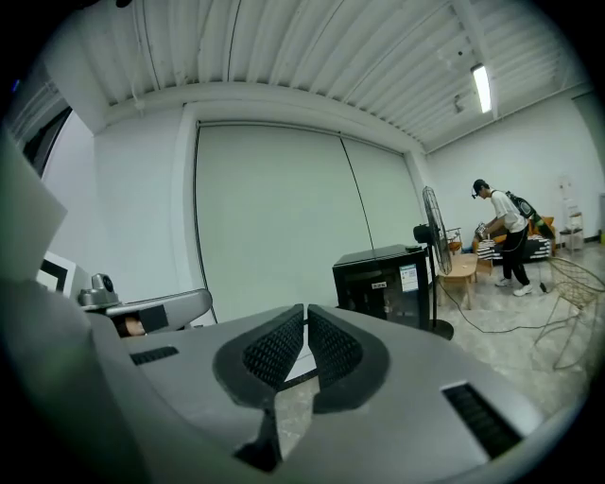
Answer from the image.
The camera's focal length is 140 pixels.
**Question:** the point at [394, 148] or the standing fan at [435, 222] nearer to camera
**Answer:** the standing fan at [435, 222]

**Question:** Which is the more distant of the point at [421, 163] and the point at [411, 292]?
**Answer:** the point at [421, 163]

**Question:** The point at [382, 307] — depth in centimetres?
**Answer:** 53.5 cm

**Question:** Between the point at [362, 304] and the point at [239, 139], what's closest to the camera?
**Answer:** the point at [362, 304]

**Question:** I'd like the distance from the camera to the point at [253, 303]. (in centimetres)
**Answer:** 106.7 cm

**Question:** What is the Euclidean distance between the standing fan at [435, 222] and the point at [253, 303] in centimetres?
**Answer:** 165.9 cm

